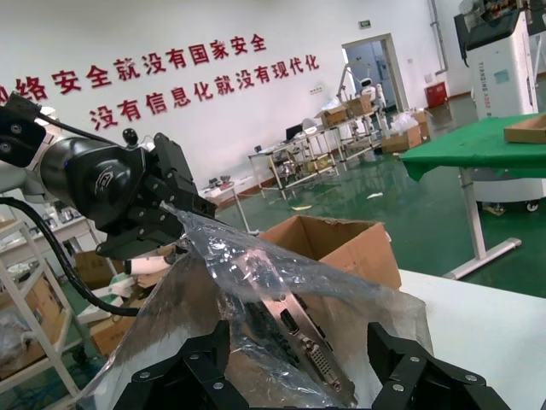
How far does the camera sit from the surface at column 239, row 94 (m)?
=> 5.29 meters
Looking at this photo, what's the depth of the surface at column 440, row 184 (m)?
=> 3.26 meters
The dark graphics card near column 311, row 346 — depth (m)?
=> 0.18 meters
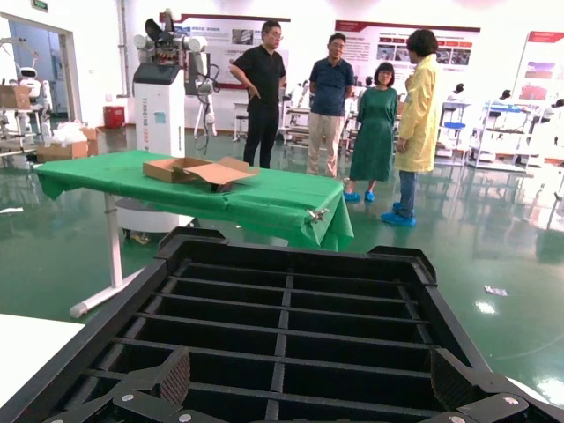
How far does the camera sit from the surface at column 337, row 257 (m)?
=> 0.45 meters
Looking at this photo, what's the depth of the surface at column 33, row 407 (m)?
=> 0.22 meters
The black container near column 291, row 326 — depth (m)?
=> 0.37 meters
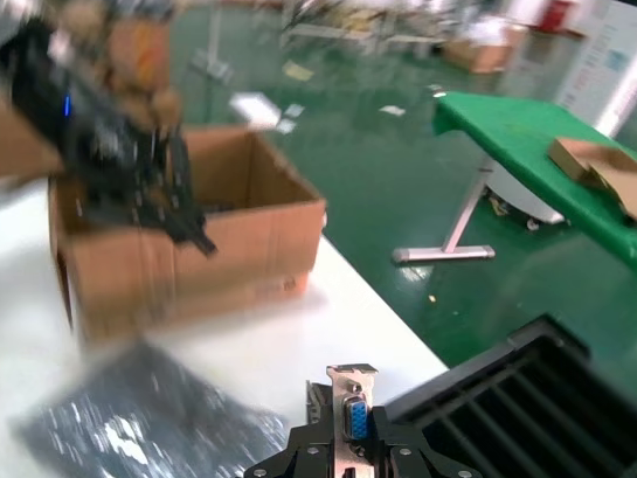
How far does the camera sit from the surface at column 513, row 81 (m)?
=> 4.76 meters
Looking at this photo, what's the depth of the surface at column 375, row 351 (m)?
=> 0.64 meters
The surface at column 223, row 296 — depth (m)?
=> 0.62 meters
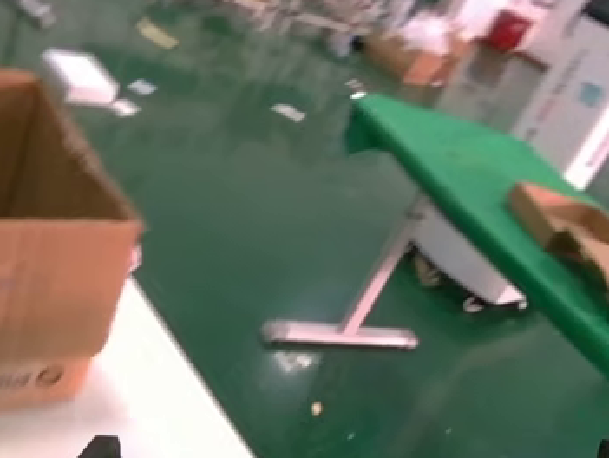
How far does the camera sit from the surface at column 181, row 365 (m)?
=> 0.63 meters
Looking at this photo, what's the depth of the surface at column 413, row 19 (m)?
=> 4.84 meters
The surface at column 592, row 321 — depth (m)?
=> 1.05 meters
